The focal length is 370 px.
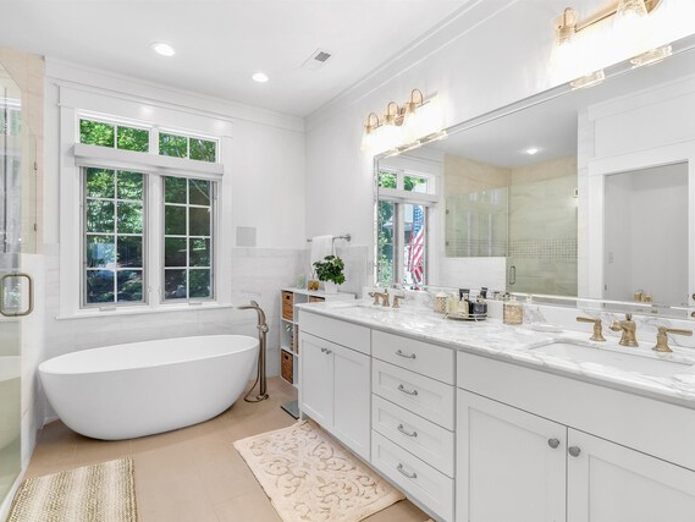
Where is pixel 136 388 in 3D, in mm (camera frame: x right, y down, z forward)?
(-1379, 828, 2399)

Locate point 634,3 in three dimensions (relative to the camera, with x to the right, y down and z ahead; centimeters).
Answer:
(116, -104, 152)

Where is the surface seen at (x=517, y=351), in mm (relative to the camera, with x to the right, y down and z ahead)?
(617, 329, 1364)

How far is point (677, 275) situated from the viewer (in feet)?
4.81

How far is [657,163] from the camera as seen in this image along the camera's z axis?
150 centimetres

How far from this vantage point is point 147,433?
2.50m

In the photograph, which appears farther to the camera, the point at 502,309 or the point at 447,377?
the point at 502,309

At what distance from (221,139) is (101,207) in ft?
3.92

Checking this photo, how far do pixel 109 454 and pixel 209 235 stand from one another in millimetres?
1932

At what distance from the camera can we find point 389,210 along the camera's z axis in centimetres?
285

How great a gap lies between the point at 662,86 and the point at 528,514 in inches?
66.4

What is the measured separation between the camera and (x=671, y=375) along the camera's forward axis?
1154 mm

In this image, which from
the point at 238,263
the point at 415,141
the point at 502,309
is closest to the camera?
the point at 502,309

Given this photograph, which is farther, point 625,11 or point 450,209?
point 450,209

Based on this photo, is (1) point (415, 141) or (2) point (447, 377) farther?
(1) point (415, 141)

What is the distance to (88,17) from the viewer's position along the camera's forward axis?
2.28m

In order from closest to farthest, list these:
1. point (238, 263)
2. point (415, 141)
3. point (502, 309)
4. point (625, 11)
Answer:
point (625, 11), point (502, 309), point (415, 141), point (238, 263)

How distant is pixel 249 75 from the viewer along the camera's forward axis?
3.02 m

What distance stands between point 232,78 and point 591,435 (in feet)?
10.8

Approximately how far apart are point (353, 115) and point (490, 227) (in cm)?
172

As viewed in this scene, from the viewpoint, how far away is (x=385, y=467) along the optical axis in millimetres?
1905

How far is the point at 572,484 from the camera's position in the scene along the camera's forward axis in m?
1.16

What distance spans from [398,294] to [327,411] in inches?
37.6
